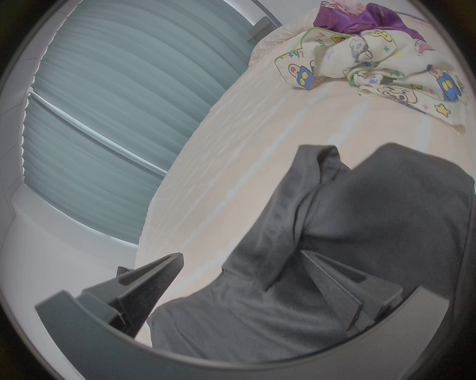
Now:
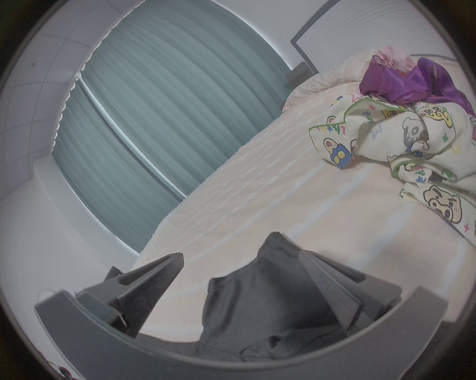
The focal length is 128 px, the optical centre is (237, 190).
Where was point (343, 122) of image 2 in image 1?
[301, 47]
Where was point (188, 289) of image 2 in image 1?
[194, 232]
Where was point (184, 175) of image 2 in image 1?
[161, 151]
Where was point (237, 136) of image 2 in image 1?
[206, 99]
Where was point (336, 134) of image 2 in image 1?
[297, 59]
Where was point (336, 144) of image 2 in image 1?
[299, 67]
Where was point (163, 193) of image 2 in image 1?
[144, 176]
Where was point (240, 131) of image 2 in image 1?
[208, 93]
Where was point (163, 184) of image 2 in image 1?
[142, 166]
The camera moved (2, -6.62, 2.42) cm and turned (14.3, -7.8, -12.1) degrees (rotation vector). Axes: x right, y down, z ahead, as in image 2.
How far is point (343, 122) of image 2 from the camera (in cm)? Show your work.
Same point in image 1: (301, 47)
Lens distortion: too large to triangulate
Depth ≈ 11.1 cm
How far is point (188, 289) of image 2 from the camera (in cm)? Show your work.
Same point in image 1: (194, 232)
Lens distortion: too large to triangulate
Depth ≈ 19.9 cm
